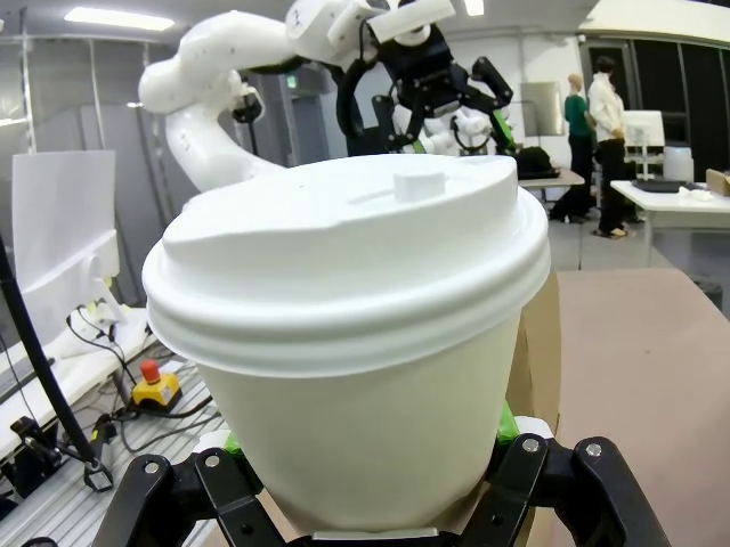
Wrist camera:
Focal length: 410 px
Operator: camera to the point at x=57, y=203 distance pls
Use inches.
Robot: ~27.4 inches
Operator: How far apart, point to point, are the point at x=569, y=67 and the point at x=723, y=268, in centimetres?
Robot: ~385.2 centimetres
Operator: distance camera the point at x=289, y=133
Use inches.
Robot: ~218.4 inches
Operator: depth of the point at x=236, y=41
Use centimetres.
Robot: ~60.5 centimetres
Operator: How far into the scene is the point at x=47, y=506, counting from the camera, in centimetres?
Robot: ~48.9 centimetres
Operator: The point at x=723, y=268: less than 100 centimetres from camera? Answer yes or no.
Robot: no
